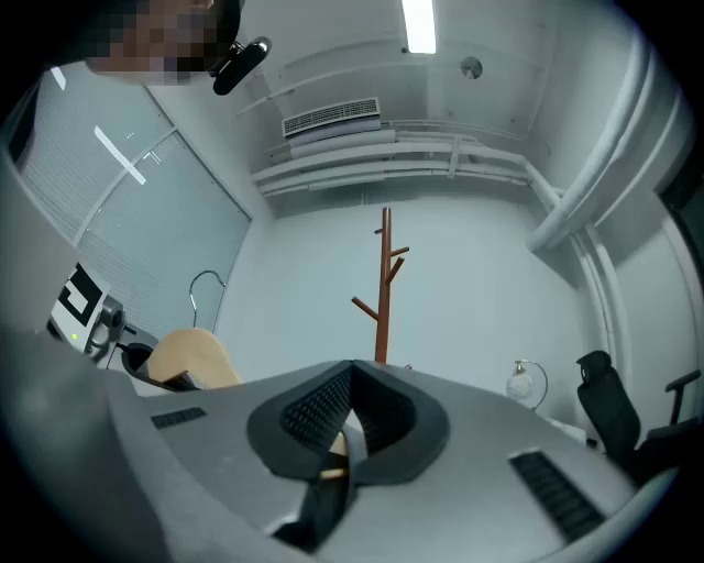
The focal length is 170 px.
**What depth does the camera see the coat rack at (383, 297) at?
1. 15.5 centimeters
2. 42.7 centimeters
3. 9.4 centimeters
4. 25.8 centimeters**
2

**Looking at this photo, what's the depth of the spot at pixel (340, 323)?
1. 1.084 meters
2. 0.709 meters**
1

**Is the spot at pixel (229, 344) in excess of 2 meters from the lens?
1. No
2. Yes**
1

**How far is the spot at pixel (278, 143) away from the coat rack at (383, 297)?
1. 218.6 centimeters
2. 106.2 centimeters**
1

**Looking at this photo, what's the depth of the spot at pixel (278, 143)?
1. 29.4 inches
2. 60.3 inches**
2

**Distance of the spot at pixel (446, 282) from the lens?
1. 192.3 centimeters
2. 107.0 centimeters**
2

